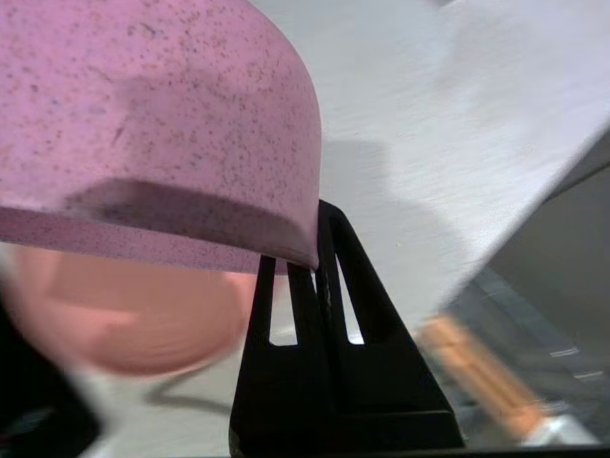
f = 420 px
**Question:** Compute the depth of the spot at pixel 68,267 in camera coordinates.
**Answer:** Looks like 31.1 cm.

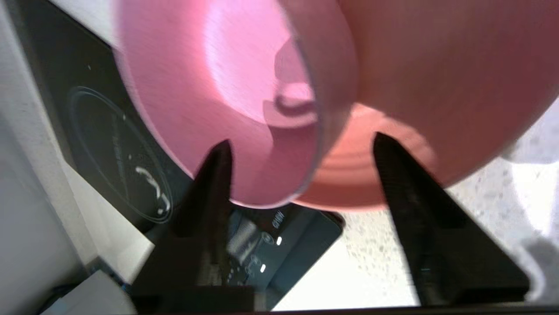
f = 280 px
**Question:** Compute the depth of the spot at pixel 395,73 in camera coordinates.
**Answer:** Looks like 14.3 cm.

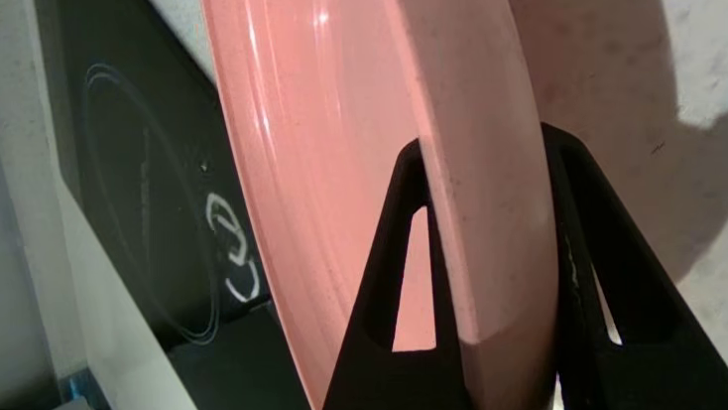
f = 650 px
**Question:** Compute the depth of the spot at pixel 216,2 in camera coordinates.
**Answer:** Looks like 24.0 cm.

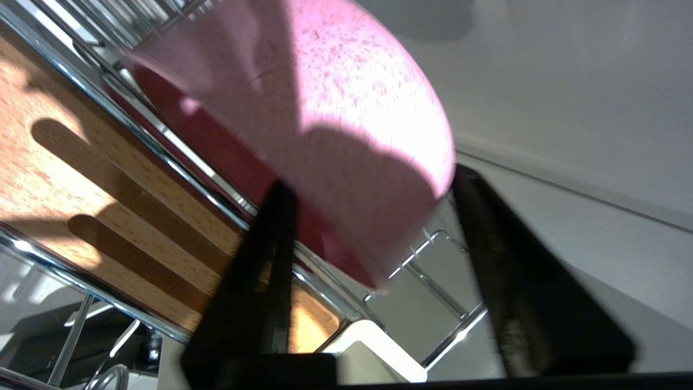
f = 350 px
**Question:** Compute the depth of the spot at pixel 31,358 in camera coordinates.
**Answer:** Looks like 55.3 cm.

